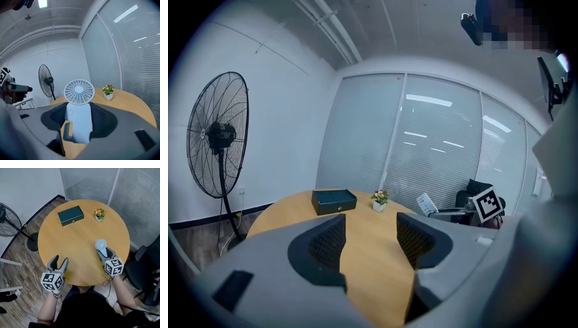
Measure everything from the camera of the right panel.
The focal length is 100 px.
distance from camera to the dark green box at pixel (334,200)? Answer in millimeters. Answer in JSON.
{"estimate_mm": 517}
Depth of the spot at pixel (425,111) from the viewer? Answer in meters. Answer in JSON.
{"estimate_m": 1.038}
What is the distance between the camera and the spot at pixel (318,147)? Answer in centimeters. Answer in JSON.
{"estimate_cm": 154.6}
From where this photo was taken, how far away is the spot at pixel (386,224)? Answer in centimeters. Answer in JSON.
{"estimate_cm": 50.9}
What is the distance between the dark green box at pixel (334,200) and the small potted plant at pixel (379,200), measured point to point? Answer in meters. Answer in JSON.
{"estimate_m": 0.294}
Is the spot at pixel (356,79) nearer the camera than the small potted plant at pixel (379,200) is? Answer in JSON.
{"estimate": false}
